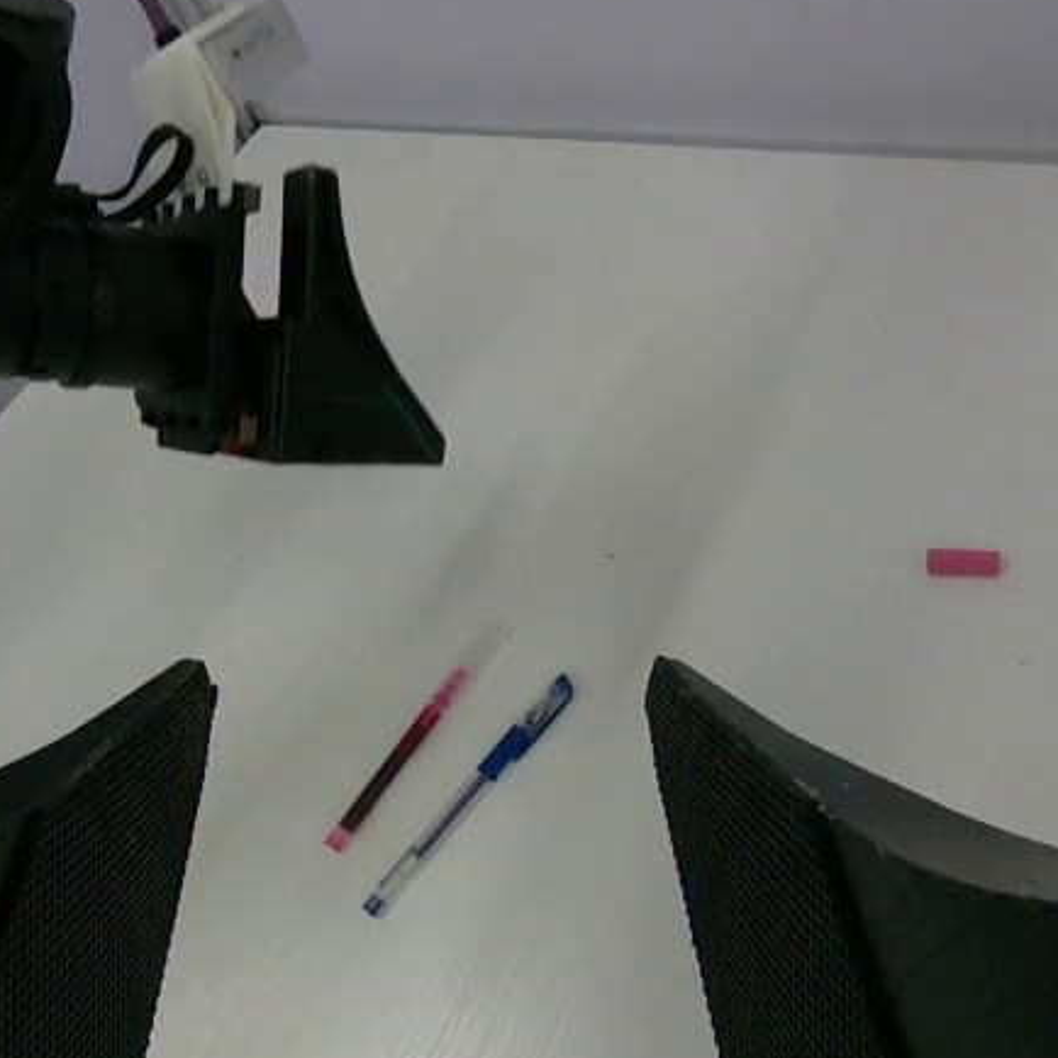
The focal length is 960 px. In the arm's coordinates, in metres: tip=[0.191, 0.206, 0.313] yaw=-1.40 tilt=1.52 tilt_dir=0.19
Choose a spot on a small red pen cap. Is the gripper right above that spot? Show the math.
Small red pen cap: at (944, 561)
Going straight down, the gripper lands at: (663, 1040)
Offset right in the image ≈ 0.165 m
Offset up in the image ≈ 0.196 m
Image right, in the arm's axes = (cos(yaw), sin(yaw)) = (cos(-1.40), sin(-1.40)) = (0.170, -0.985)
Image up, in the arm's axes = (-sin(yaw), cos(yaw)) = (0.985, 0.170)
Move = offset right · image right + offset up · image up = 0.165 · (0.170, -0.985) + 0.196 · (0.985, 0.170) = (0.221, -0.129) m
Target = tip + move = (0.191, 0.206) + (0.221, -0.129) = (0.412, 0.077) m
Length of the move = √(0.221² + (-0.129)²) = 0.256 m
Lined up (within 0.02 m)? 0.256 ≥ 0.02, so no
